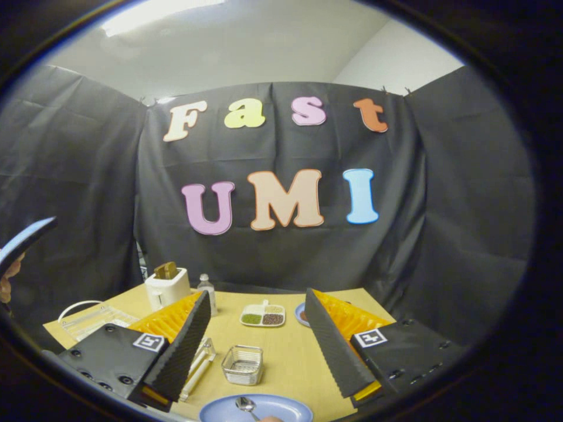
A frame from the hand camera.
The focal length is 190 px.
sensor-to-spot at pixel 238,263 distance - 883 millimetres
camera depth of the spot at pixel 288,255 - 868 millimetres
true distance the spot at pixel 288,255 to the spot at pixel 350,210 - 381 millimetres
